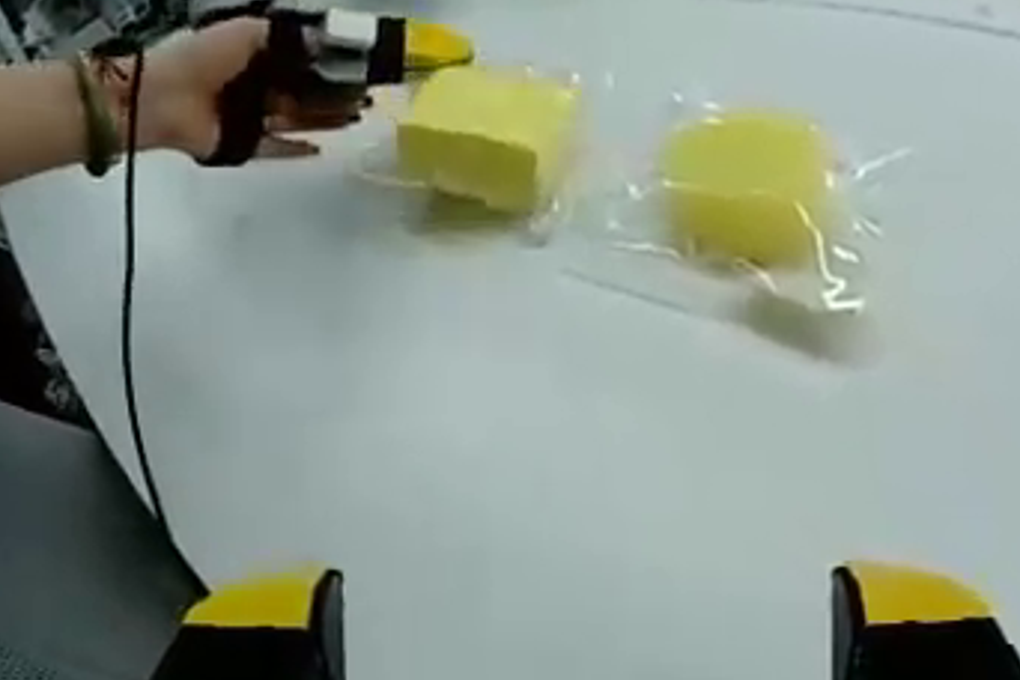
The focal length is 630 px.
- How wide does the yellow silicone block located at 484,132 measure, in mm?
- It measures about 95 millimeters.
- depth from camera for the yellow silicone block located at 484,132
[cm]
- Estimated at 33.5 centimeters.
